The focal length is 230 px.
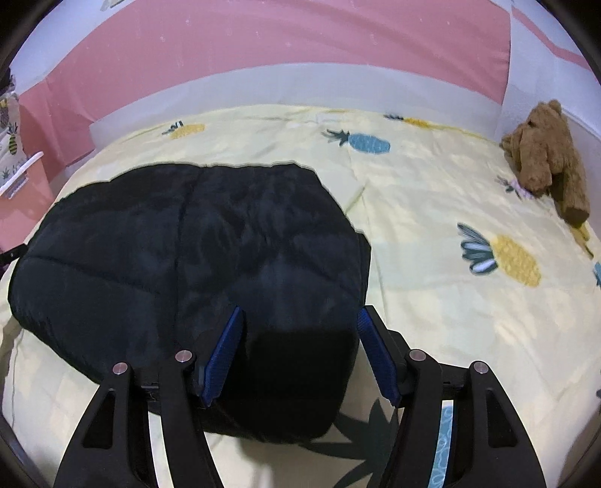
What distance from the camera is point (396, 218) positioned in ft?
0.986

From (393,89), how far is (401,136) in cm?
20.7

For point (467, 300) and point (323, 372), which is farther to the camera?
point (467, 300)

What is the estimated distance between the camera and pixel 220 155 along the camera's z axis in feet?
1.506

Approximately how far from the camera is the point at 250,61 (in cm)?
51.9

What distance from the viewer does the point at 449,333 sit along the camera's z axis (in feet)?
0.589

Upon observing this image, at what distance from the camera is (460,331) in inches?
7.05

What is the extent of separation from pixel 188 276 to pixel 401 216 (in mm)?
281

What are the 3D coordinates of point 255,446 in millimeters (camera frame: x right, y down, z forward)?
(-31, 144, 124)

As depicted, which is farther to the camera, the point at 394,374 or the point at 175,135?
the point at 175,135

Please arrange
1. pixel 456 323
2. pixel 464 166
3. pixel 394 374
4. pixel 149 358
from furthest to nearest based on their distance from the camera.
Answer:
pixel 464 166
pixel 456 323
pixel 149 358
pixel 394 374

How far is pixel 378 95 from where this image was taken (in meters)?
0.577

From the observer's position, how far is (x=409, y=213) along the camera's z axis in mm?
309

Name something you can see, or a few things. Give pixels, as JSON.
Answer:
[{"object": "brown plush dog", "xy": [545, 158]}, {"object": "jacket", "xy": [195, 255]}]

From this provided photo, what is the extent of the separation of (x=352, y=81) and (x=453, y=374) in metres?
0.763

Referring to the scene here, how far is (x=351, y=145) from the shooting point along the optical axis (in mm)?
481

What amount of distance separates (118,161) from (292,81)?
1.902 feet

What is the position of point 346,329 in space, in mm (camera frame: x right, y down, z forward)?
(27, 42, 121)
